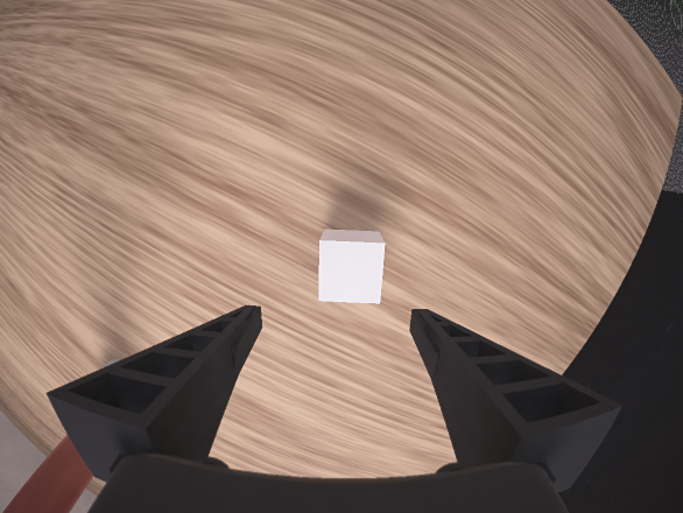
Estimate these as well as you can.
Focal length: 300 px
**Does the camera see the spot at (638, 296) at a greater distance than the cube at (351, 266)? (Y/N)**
Y

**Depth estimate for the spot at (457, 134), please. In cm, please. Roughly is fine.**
around 20 centimetres

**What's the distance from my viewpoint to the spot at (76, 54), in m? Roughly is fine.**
around 0.17 metres

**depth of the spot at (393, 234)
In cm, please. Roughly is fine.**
around 22 centimetres

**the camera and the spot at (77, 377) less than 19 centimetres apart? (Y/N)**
N

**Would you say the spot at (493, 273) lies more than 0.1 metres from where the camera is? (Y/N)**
Y

